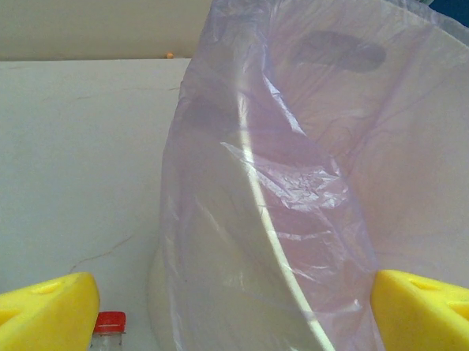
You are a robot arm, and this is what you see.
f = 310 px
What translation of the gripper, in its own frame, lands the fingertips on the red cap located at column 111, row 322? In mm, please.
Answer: left: 108, down: 171 and forward: 123
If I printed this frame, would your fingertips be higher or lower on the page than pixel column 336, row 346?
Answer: Higher.
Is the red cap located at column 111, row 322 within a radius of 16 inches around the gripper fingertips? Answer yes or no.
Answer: Yes.
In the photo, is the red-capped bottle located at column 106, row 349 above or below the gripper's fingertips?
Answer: Below.
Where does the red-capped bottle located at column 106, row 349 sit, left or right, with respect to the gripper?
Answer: left
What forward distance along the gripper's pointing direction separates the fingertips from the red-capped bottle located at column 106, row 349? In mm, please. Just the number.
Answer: 108
